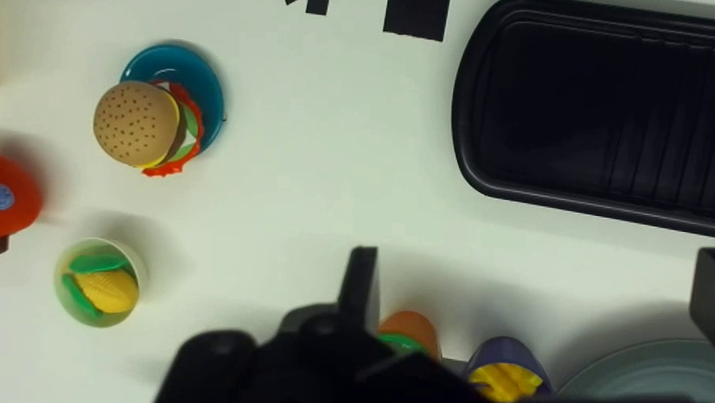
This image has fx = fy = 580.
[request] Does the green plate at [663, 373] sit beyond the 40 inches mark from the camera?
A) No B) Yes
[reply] A
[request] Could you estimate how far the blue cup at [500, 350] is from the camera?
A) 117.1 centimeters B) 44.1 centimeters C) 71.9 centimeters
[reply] B
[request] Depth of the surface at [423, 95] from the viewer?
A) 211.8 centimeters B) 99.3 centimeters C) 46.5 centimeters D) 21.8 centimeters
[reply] C
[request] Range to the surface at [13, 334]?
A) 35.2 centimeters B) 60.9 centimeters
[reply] B
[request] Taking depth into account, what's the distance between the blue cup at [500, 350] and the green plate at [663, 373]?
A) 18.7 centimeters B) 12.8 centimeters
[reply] B
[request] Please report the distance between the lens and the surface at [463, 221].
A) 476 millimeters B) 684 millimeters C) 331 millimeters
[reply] A
